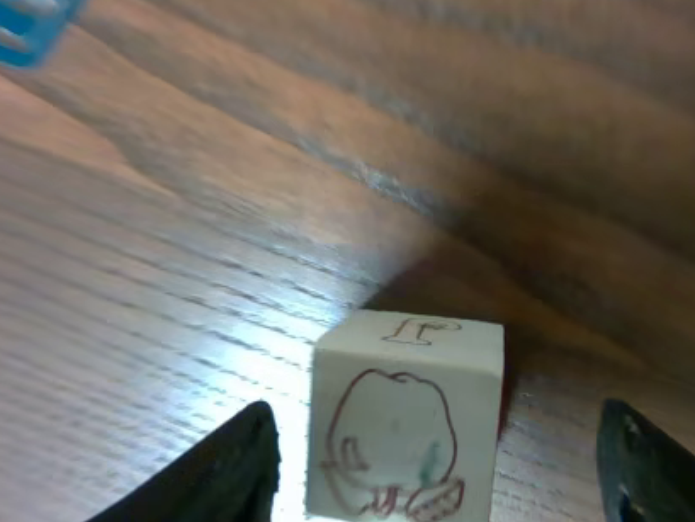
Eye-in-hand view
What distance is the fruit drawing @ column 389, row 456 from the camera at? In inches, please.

About 3.4 inches.

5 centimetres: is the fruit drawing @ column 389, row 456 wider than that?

No.

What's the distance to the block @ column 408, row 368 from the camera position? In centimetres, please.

About 8.4 centimetres.

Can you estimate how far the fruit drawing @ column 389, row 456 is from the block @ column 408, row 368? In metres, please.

About 0.014 metres.

